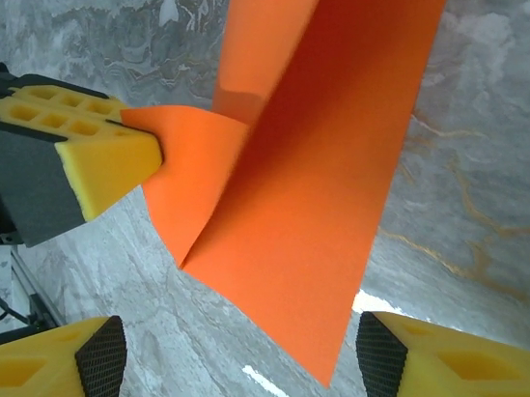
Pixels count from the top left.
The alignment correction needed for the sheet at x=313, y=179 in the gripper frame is 2.7 cm to the right and 1.6 cm up.
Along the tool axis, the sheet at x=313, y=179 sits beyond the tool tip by 5.6 cm.
